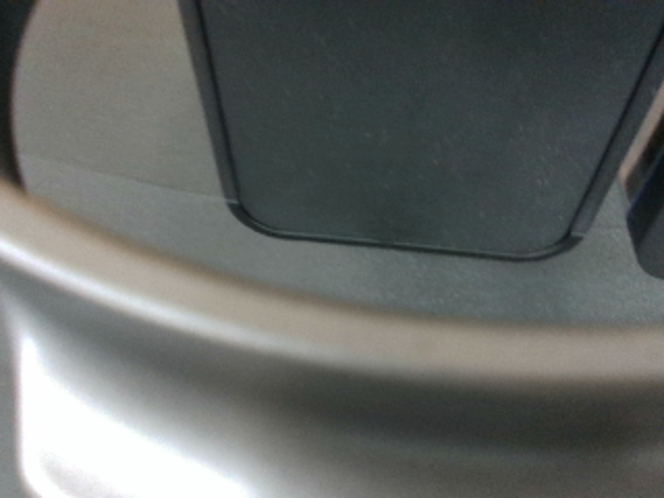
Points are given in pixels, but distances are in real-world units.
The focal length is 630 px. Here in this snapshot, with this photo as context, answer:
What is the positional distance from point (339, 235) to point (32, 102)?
0.291 m

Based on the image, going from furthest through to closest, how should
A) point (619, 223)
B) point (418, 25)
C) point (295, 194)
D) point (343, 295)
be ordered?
1. point (619, 223)
2. point (343, 295)
3. point (295, 194)
4. point (418, 25)

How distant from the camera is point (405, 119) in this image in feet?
0.579

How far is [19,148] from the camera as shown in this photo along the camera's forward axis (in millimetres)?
390

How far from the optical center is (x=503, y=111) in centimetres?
17.0

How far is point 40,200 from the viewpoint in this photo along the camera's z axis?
0.369m

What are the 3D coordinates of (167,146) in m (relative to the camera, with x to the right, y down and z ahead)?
(-0.111, -0.065, 0.404)

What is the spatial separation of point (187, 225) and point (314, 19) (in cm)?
23.3

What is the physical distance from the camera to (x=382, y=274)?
0.334 m

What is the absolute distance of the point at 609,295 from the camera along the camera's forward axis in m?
0.335

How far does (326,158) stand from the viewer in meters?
0.192

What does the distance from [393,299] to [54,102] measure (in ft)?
0.856

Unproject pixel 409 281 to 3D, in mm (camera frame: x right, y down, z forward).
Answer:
(35, 17, 331)

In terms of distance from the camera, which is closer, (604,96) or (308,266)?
(604,96)

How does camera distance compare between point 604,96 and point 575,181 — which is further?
point 575,181

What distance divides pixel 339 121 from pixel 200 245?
0.199 m

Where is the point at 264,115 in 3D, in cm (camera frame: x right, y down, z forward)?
(-2.2, -3.8, 18.1)

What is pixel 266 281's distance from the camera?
34.0cm

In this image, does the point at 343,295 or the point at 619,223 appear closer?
the point at 343,295

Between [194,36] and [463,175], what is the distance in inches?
3.38

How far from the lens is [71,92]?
1.390ft

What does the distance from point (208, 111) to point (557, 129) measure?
0.320 ft

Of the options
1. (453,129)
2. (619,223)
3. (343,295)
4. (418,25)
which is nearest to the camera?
(418,25)
